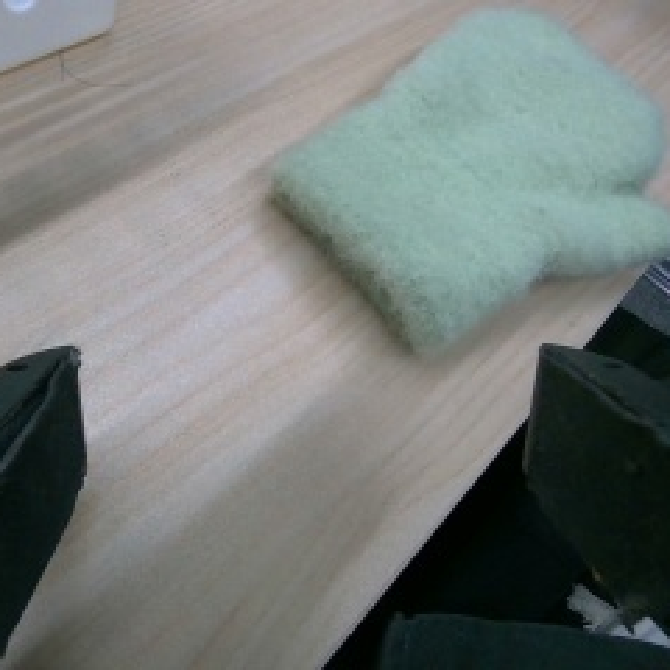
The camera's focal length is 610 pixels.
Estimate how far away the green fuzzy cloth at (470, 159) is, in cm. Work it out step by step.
Physical size ≈ 7.2 cm
Edge pixels: (404, 71), (556, 275)
Apparent size = √((556 − 404)² + (275 − 71)²) = 254 px
Distance = focal length × physical size / apparent size = 610 × 7.2 / 254 = 17.3 cm
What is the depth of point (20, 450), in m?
0.072
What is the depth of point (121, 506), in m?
0.111
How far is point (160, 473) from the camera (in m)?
0.115
